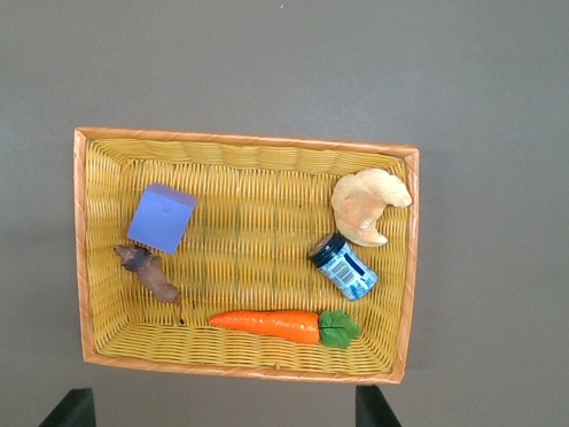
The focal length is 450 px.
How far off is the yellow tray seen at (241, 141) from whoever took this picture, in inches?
19.6 inches
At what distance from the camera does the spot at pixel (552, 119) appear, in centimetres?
57.8 centimetres
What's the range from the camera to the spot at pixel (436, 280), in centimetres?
59.4 centimetres
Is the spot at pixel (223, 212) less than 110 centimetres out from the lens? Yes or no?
yes
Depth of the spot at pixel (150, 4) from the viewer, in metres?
0.545 metres
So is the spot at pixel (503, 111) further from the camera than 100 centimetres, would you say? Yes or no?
no
